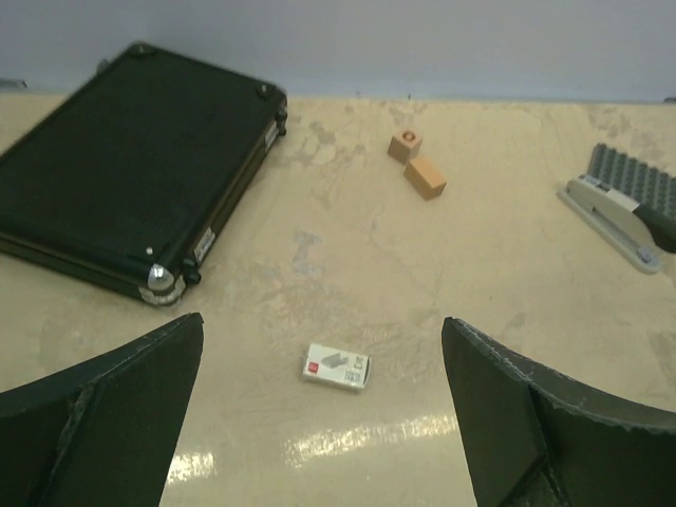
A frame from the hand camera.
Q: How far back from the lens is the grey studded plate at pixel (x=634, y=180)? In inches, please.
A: About 23 in.
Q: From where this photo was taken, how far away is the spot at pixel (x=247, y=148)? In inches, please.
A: About 17 in.
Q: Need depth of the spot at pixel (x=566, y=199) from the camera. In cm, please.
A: I'd say 55 cm.
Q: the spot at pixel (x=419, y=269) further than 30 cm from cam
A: yes
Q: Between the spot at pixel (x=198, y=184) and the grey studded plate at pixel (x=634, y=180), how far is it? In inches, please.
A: ~23 in
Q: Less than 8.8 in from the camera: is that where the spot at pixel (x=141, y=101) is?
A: no
